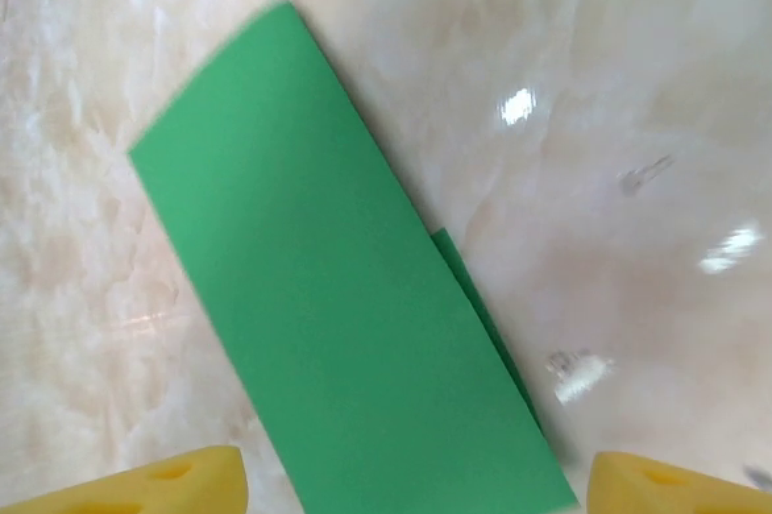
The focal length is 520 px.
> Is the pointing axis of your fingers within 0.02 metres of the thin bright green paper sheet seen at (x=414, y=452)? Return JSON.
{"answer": false}
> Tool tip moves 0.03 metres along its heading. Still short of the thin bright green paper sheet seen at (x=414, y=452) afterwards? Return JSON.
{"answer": true}
